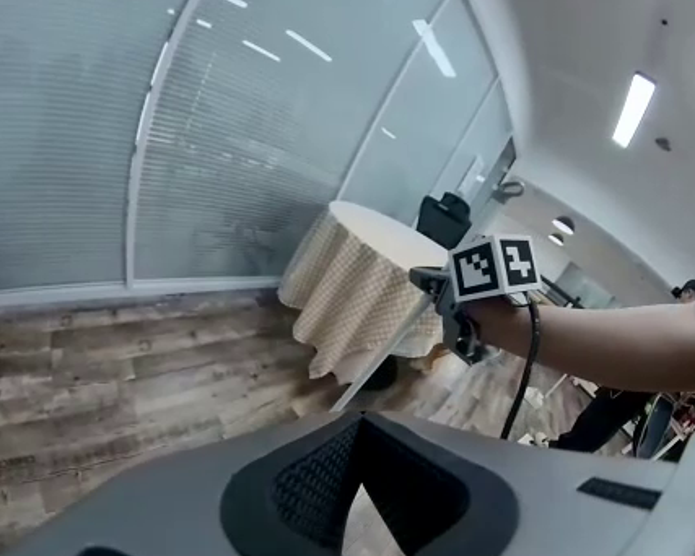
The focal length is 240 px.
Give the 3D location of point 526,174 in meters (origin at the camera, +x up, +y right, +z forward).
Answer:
(1.728, 2.887, 3.311)

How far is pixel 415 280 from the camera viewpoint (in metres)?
0.37

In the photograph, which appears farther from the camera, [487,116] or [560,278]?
[560,278]

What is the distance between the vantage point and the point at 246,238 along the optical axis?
1.31 m

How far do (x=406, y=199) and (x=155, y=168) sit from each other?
1.80 m

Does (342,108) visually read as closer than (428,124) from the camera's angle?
Yes

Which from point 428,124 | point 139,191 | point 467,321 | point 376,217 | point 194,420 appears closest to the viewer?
point 467,321

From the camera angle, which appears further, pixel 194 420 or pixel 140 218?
pixel 140 218

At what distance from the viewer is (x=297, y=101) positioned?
1006 millimetres

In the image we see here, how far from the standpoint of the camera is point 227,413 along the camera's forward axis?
81.1cm

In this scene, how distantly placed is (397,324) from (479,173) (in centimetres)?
281.2

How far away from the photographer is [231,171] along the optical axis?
1037 mm

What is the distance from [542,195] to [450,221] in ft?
10.64

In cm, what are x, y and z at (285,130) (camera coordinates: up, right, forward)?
(70.5, -29.8, 107.3)

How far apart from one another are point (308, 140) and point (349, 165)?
0.34 meters

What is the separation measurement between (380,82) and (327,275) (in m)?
1.17

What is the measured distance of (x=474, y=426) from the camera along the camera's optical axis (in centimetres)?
129.5

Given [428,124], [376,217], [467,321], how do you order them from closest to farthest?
[467,321], [376,217], [428,124]

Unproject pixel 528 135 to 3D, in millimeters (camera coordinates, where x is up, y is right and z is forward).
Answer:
(2211, 2703, 2933)

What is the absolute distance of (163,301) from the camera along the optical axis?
3.609 ft

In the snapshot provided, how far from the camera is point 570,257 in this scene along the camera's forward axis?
3.70 m

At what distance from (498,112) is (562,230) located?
3.07 m

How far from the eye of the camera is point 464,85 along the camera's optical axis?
5.135ft
